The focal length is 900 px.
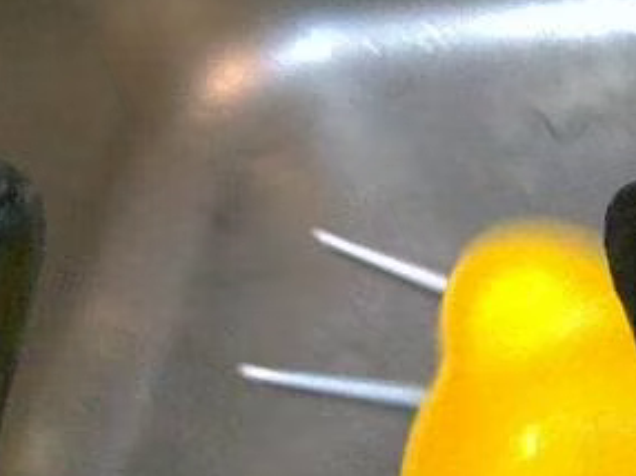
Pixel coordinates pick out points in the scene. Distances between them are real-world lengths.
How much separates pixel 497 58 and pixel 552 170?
4.9cm

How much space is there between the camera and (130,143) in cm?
32.5

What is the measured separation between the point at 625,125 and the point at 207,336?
156 mm

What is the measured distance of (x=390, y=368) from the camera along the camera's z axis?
0.925 ft

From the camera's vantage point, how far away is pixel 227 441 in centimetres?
28.3

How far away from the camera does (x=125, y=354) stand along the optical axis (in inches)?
11.93

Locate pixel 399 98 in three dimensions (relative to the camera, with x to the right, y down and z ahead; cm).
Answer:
(2.9, -5.2, 33.1)

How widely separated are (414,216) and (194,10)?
112mm

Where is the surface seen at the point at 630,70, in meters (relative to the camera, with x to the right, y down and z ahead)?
(0.106, -0.058, 0.310)

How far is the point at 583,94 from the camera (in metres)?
0.31

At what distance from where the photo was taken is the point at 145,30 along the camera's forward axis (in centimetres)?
32.0

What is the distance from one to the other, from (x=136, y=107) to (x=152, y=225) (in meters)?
0.04

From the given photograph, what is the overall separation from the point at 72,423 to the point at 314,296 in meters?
0.09

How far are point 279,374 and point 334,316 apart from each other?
0.03 meters

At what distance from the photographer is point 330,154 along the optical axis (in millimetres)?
329

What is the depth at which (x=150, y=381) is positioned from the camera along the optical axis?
29.9cm

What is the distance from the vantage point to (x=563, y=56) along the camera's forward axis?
31.8cm

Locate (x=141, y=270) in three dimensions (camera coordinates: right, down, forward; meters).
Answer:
(-0.064, 0.011, 0.318)
